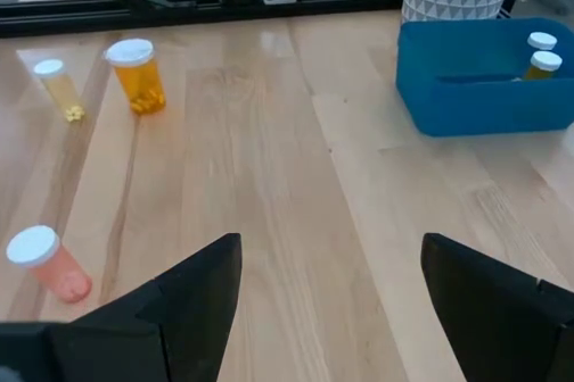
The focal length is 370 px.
Query: How should I move, left or right, to get my gripper in line with the orange bottle at pixel 137,74?
A. right
B. left
Result: B
Query: Forward gap along the approach axis between gripper tips and the orange bottle at pixel 137,74?
A. 79.1 cm
B. 132.1 cm
C. 28.4 cm
D. 47.4 cm
Result: C
Query: In the wrist camera image, does the gripper need to move up or down to point straight at the orange bottle at pixel 137,74?
A. up
B. down
Result: A
